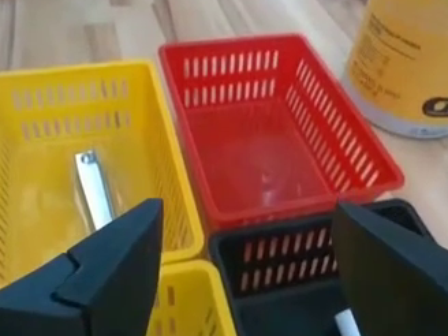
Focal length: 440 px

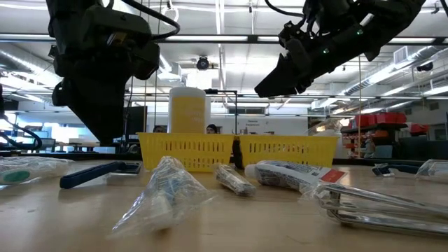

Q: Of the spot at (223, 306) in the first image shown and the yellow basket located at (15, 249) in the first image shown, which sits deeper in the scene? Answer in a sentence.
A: I think the yellow basket located at (15, 249) in the first image shown.
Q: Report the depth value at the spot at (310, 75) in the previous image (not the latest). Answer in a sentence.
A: It's 32.8 centimeters away.
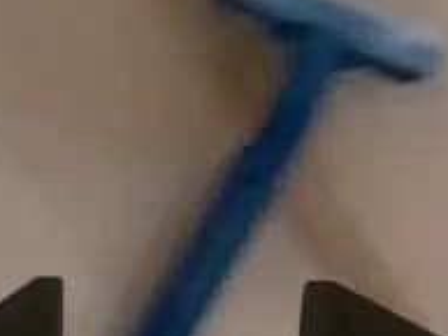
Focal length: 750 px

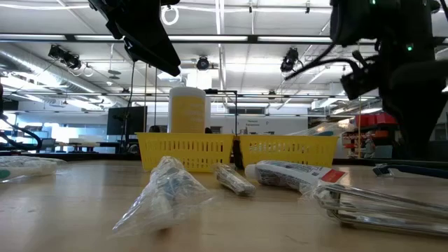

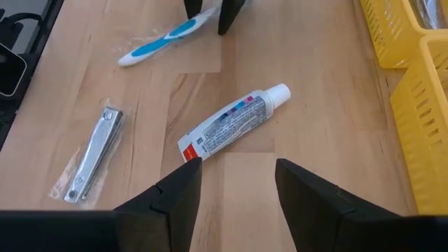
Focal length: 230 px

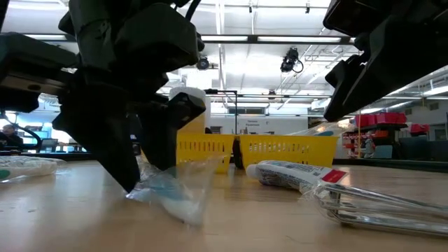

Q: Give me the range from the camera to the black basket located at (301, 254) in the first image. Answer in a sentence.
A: That's 24.0 centimeters.
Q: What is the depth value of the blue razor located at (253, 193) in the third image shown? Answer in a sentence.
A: The camera is 14.1 centimeters from the blue razor located at (253, 193) in the third image shown.
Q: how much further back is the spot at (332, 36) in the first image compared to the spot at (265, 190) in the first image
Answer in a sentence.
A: It's 13.8 centimeters deeper.
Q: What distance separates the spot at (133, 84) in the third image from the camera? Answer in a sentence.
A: The camera is 13.5 centimeters from the spot at (133, 84) in the third image.
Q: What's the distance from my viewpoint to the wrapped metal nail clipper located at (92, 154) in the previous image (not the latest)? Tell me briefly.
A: Close to 18.3 centimeters.
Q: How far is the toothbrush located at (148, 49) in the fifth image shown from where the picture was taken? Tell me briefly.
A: Maybe 22.6 centimeters.
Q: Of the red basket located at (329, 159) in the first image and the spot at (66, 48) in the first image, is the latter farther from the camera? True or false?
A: True.
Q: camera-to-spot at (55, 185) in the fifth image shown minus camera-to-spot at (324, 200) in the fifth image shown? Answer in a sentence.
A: It's 11.9 centimeters deeper.
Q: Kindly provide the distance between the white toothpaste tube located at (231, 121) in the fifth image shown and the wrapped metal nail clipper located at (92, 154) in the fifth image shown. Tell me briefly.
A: roughly 11.6 centimeters
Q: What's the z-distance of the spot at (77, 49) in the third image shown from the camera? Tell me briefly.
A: Close to 13.1 centimeters.
